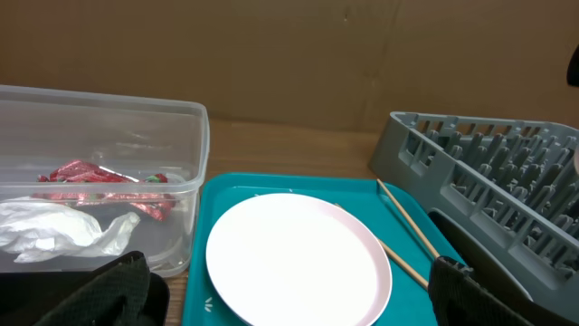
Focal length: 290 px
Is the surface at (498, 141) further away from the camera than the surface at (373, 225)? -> yes
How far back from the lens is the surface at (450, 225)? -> 375 millimeters
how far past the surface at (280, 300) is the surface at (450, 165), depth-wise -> 116 millimeters
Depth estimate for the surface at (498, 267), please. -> 317 millimeters
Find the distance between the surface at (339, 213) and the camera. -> 361 millimeters
